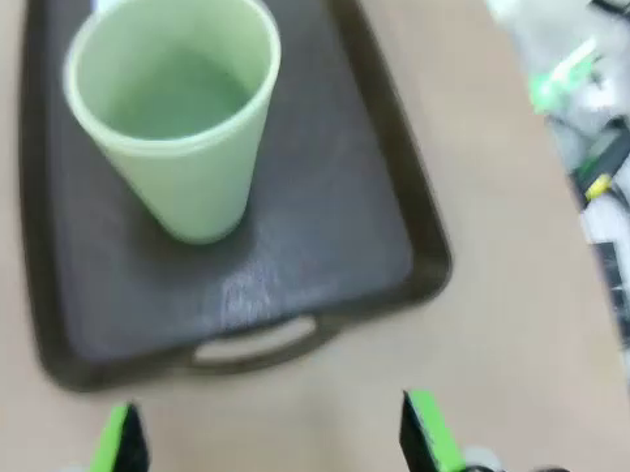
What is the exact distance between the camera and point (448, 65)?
0.41m

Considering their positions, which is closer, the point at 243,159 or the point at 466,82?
the point at 243,159

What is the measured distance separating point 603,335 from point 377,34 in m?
0.33

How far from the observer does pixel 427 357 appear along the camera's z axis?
0.33 metres

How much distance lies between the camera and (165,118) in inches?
10.62

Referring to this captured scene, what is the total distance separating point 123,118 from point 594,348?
0.39m

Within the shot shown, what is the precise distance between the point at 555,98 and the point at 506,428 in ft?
1.56

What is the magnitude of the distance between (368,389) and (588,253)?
235mm

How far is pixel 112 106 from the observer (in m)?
0.21

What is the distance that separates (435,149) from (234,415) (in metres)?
0.26

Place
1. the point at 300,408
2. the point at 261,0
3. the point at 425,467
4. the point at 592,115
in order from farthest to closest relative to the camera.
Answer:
the point at 592,115 > the point at 261,0 > the point at 300,408 > the point at 425,467

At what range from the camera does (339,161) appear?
35.5cm

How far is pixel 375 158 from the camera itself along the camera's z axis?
36.1cm

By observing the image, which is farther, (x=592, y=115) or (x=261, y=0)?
(x=592, y=115)

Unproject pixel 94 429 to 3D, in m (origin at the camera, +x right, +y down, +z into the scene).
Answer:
(-0.150, 0.129, 0.277)

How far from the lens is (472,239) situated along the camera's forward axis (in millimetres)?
359

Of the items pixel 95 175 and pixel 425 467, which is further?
pixel 95 175

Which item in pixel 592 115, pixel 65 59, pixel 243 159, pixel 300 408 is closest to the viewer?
pixel 243 159

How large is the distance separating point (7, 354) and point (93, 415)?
0.08 m

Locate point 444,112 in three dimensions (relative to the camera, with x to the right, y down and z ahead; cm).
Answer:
(11.1, -10.7, 38.9)

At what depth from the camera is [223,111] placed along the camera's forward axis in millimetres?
281

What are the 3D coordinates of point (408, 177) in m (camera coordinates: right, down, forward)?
(0.069, -0.043, 0.345)

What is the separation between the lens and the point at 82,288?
0.988 feet
